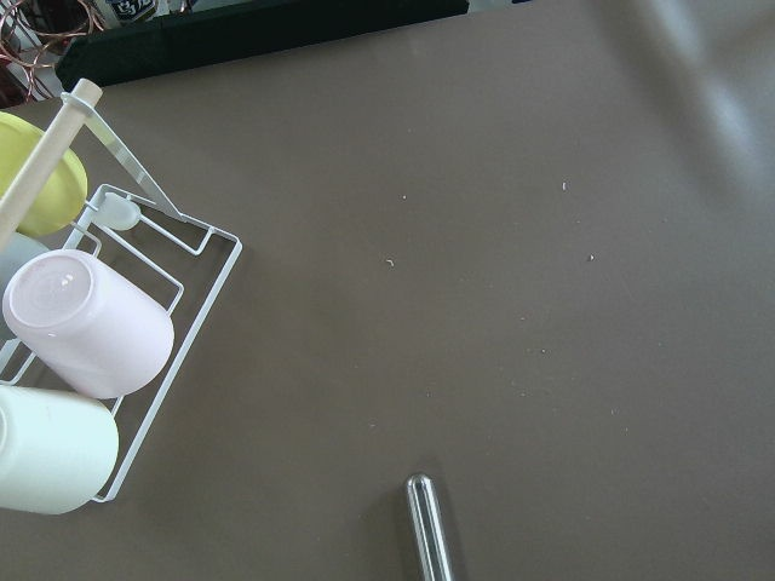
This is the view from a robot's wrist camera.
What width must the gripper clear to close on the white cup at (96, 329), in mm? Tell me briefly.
66 mm wide.

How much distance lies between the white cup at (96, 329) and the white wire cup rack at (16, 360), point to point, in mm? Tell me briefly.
About 201 mm, straight-line.

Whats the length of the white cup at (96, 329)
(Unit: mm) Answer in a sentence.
I'd guess 103 mm.

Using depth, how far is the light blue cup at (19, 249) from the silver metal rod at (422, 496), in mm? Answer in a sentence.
It comes to 327 mm.

